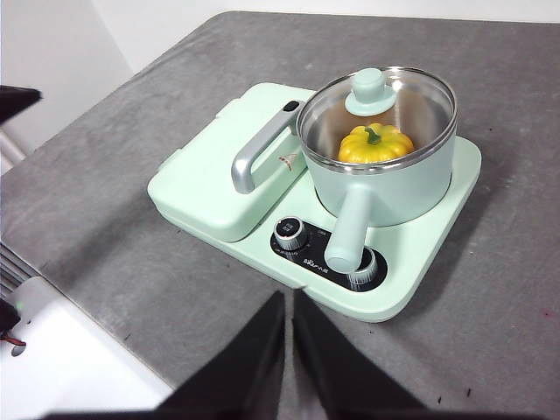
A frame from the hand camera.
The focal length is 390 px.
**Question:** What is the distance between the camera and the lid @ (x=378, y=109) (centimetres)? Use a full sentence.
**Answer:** The distance between the lens and the lid @ (x=378, y=109) is 37.5 cm.

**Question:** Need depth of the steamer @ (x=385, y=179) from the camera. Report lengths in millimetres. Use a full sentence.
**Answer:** The steamer @ (x=385, y=179) appears at a camera distance of 360 mm.

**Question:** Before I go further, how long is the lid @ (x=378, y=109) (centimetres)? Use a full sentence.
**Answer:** Judging from the image, the lid @ (x=378, y=109) is about 15.3 cm long.

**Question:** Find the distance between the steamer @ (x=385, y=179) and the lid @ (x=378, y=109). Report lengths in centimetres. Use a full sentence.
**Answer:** In the real scene, the steamer @ (x=385, y=179) and the lid @ (x=378, y=109) are separated by 6.9 cm, point to point.

